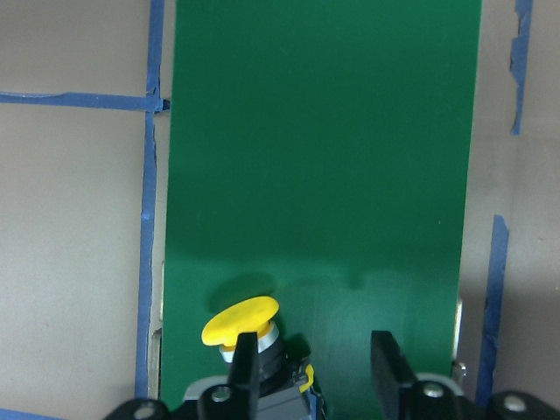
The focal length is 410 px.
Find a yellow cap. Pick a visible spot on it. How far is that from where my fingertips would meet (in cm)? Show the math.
Where the fingertips would meet: pixel (313, 357), depth ~ 16.0 cm
Yellow cap: pixel (249, 315), depth ~ 19.9 cm
Ahead = object depth - fingertip depth = 19.9 - 16.0 = 3.9 cm
Right of the fingertips ~ -2.8 cm
Down from the fingertips ~ -0.6 cm
Total distance = sqrt(ahead**2 + right**2 + down**2) = sqrt(3.9**2 + (-2.8)**2 + (-0.6)**2) = 4.8 cm
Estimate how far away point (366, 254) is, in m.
0.201
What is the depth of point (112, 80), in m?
0.289
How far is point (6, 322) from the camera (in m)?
0.312
